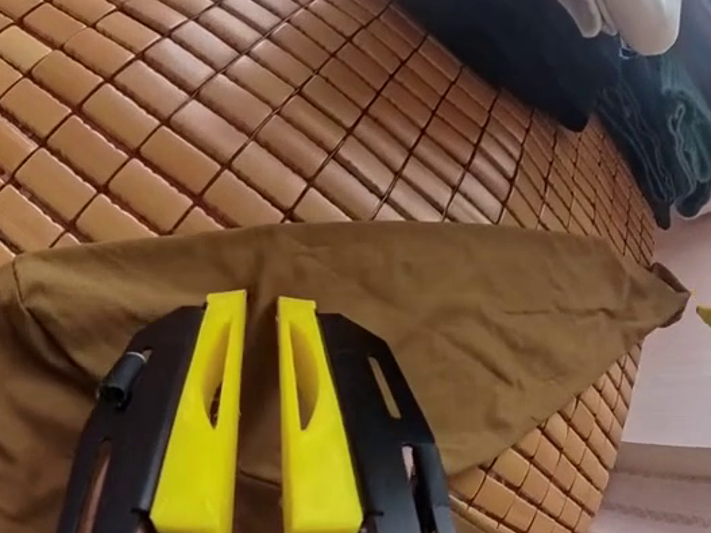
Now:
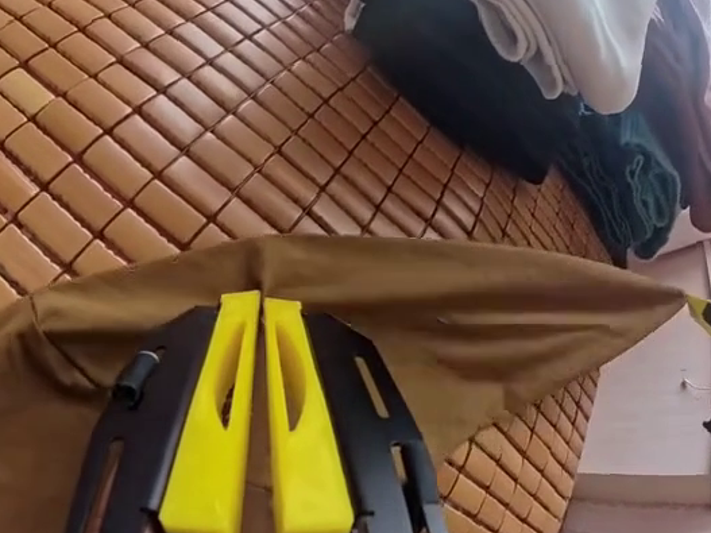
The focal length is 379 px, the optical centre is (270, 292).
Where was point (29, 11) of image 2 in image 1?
out of view
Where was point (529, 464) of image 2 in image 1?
[574, 432]
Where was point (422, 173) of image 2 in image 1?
[457, 115]
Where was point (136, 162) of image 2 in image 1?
[141, 110]
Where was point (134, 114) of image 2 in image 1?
[137, 59]
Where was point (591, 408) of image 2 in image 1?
[636, 373]
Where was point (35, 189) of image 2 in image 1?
[33, 146]
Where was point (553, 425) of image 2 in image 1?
[599, 391]
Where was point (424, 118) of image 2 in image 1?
[455, 57]
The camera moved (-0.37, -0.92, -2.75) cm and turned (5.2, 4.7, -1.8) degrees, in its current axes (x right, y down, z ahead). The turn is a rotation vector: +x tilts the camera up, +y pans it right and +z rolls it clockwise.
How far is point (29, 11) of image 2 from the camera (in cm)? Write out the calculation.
Match in image 1: out of view, so can't triangulate
Estimated depth ≈ 24.3 cm
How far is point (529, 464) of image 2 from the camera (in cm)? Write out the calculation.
Match in image 1: (574, 432)
Lens distortion: too large to triangulate
Estimated depth ≈ 35.4 cm
